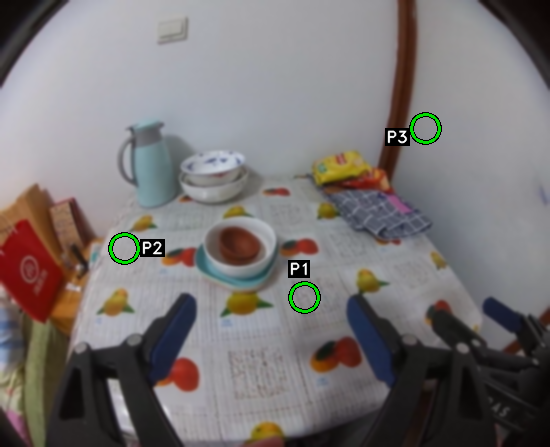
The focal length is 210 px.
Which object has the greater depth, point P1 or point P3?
Point P3

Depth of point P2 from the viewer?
40.9 cm

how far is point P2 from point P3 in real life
99.8 cm

